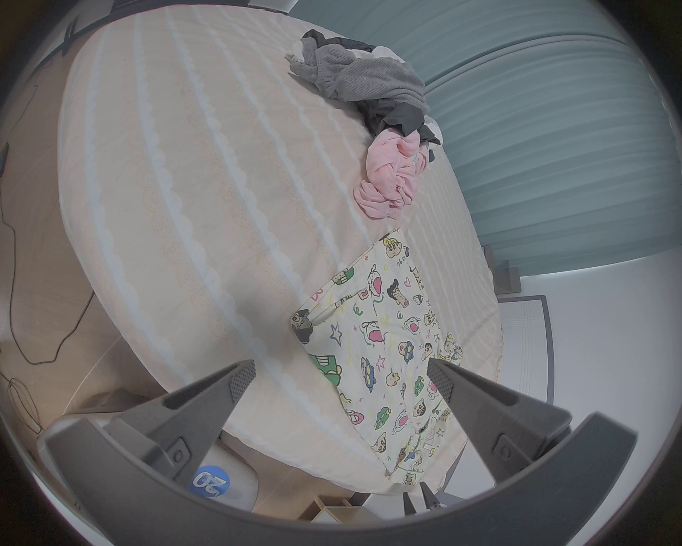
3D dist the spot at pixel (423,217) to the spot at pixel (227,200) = 487 millimetres
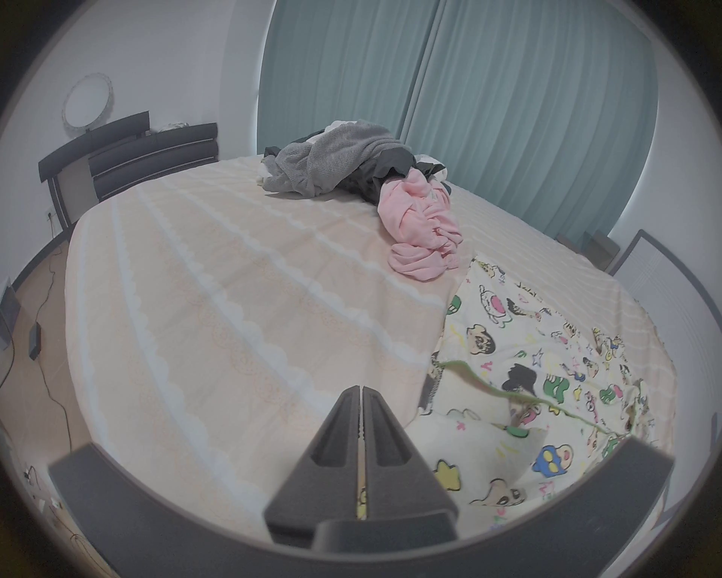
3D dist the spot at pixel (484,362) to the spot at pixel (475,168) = 1432 millimetres
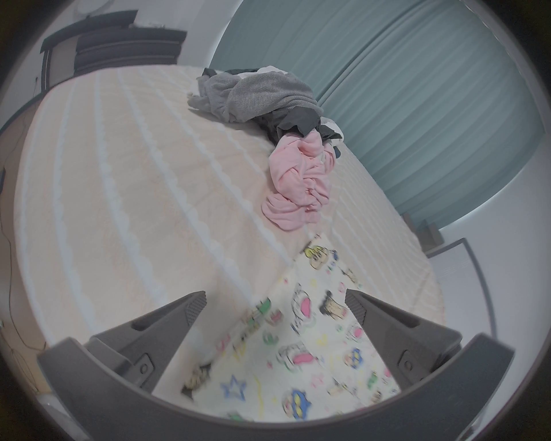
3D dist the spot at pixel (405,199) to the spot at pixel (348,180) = 1134 millimetres
